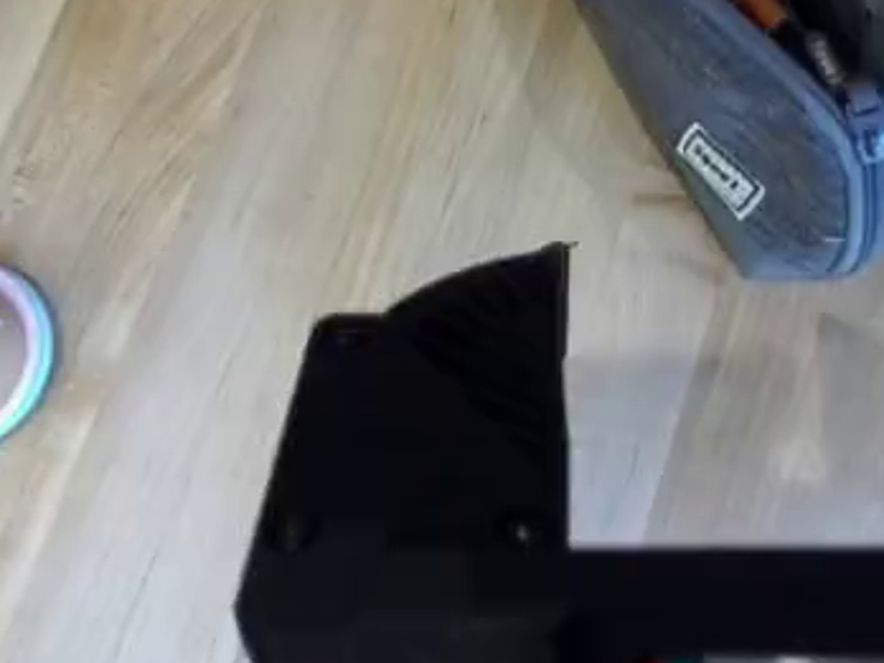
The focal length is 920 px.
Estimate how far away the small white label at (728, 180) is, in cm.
34.5
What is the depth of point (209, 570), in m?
0.368
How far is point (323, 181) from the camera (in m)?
0.397
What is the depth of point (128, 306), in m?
0.391
